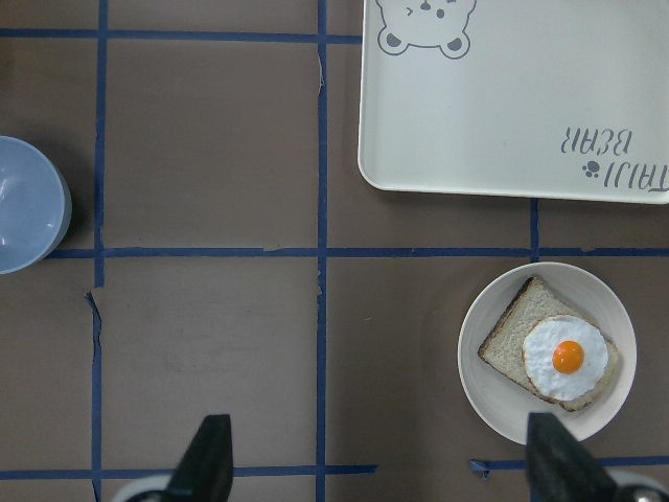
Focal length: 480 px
**Question:** Suppose a fan blew on the plate at (500, 402) from the side that faces the centre of the picture. Which way would it get pushed, right or left?
**Answer:** right

**Question:** Poking the plate at (500, 402) so it moves away from the image's vertical centre line: left or right side?
**Answer:** left

